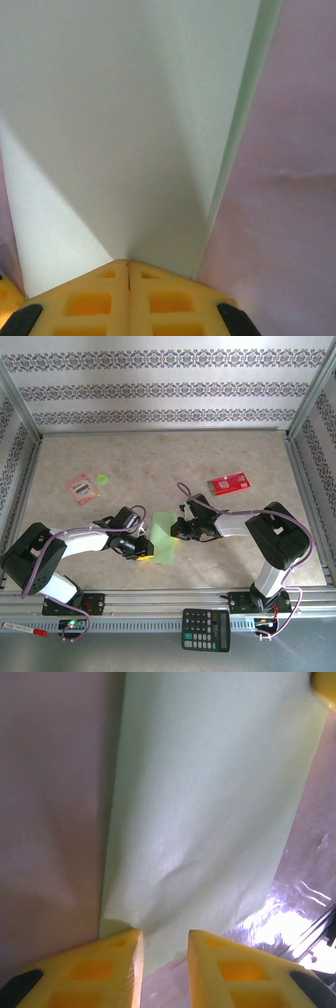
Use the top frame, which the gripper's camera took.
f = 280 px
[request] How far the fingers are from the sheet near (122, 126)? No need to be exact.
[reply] 5 centimetres.
